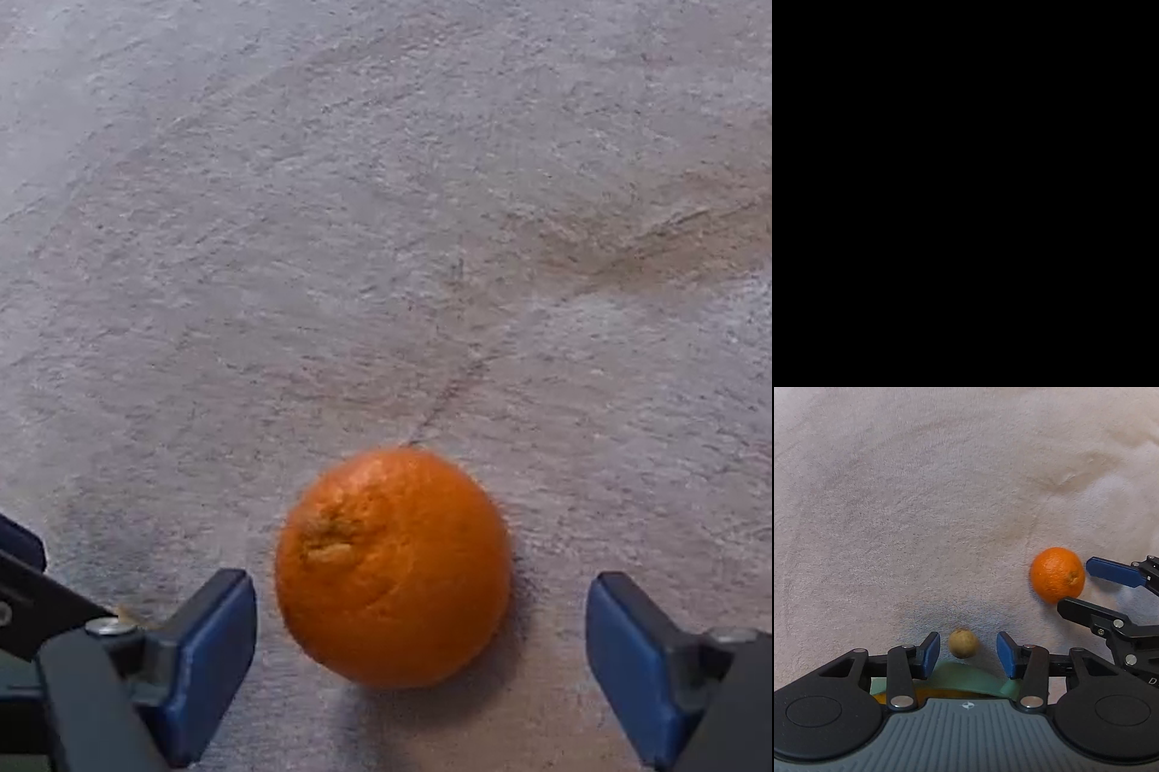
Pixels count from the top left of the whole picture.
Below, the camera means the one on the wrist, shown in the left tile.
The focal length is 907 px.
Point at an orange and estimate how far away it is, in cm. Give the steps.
Location: (394, 564)
Edge pixels: (287, 514), (504, 622)
Size in the image = √((504 − 287)² + (622 − 514)²) = 242 px
Actual size ≈ 4.7 cm
Depth = focal length × actual size ÷ size in the image = 907 × 4.7 ÷ 242 = 17.6 cm
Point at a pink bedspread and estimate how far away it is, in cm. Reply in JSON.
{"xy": [679, 45], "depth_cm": 20.8}
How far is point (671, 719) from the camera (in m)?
0.092
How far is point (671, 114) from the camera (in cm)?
20.2
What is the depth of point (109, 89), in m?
0.369
